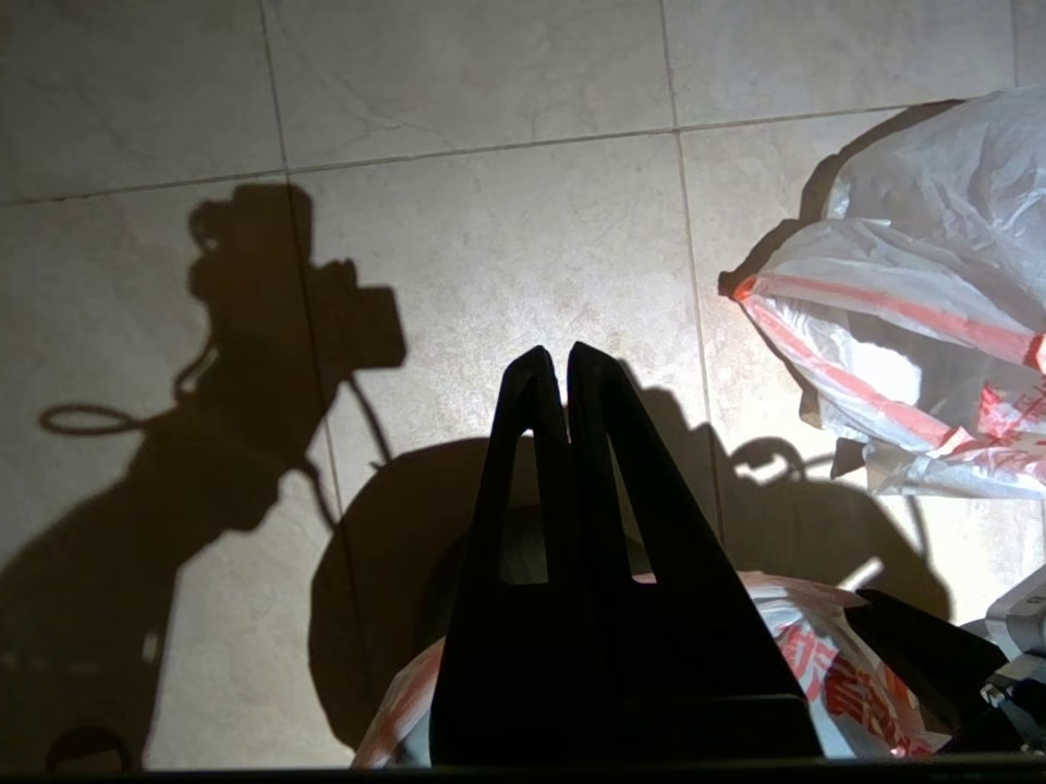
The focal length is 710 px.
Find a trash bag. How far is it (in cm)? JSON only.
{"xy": [974, 306], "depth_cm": 43.3}
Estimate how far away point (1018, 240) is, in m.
0.429
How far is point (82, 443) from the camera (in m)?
0.532
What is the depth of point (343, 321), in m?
0.549
